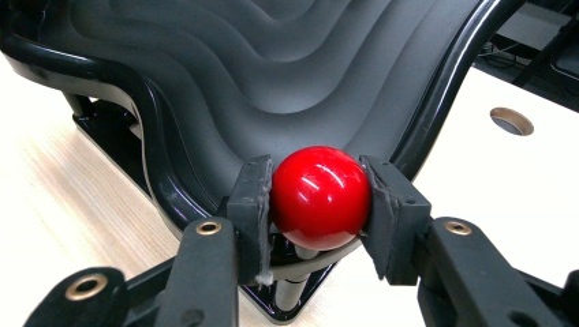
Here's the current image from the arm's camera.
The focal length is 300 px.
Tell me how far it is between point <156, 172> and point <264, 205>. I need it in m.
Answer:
It comes to 0.071 m.
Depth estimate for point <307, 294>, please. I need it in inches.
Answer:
Somewhere near 8.0 in.
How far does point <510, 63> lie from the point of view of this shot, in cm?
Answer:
Around 166.6 cm.
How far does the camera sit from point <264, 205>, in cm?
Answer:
Somewhere near 8.1 cm.
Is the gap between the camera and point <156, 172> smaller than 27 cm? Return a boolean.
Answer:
true
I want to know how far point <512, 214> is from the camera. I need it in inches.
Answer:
Roughly 10.6 in from the viewpoint.
